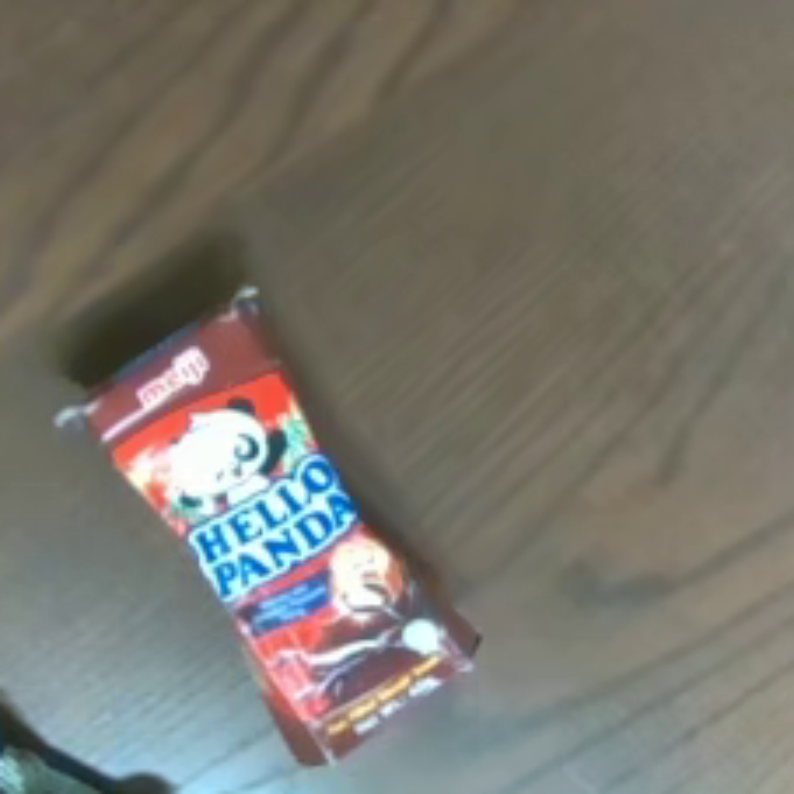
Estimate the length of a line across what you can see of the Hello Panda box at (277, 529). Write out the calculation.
Real size ≈ 13.9 cm
Endpoints: (159, 348), (396, 712)
Size in the image = sqrt((396 - 159)^2 + (712 - 348)^2) = 434 px
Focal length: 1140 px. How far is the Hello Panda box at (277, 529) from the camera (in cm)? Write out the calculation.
Depth = focal length * real size / size in the image = 1140 * 13.9 / 434 = 36.5 cm
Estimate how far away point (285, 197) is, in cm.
41.1
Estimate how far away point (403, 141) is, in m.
0.42
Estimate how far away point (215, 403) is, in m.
0.35
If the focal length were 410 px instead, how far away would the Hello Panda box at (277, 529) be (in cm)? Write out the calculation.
Depth = focal length * real size / size in the image = 410 * 13.9 / 434 = 13.1 cm
